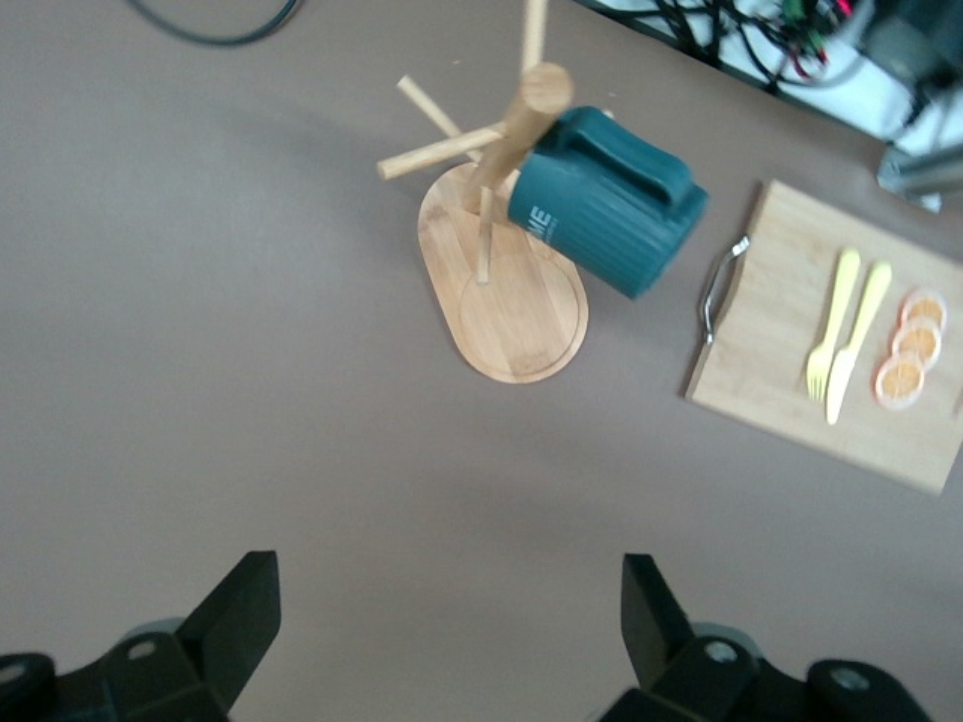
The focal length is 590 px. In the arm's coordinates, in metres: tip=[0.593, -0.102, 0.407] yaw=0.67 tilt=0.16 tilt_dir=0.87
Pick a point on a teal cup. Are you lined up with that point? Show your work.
Teal cup: at (613, 202)
Spot straight below the gripper: (411, 408)
Error right in the image ≈ 0.109 m
Error up in the image ≈ 0.144 m
Image right, in the arm's axes = (cos(yaw), sin(yaw)) = (cos(0.67), sin(0.67)) = (0.784, 0.621)
Image up, in the arm's axes = (-sin(yaw), cos(yaw)) = (-0.621, 0.784)
Move = error right · image right + error up · image up = 0.109 · (0.784, 0.621) + 0.144 · (-0.621, 0.784) = (-0.004, 0.181) m
New position = tip + move = (0.593, -0.102) + (-0.004, 0.181) = (0.589, 0.079) m
Length of the move = √((-0.004)² + 0.181²) = 0.181 m
Lined up (within 0.02 m)? 0.181 ≥ 0.02, so no
